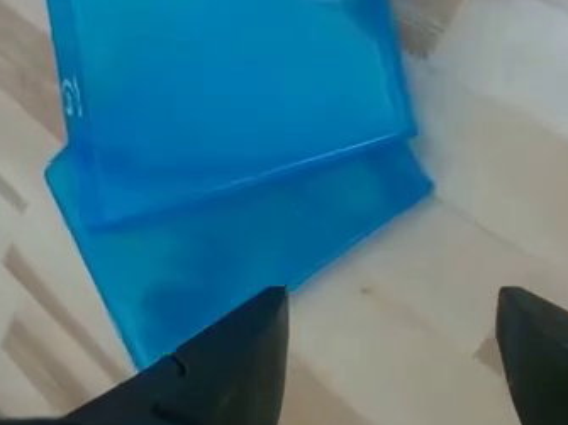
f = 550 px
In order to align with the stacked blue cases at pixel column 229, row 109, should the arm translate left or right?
For the stacked blue cases at pixel column 229, row 109, it's left.

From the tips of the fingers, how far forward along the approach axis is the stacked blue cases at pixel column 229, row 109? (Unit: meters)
The stacked blue cases at pixel column 229, row 109: 0.140 meters.

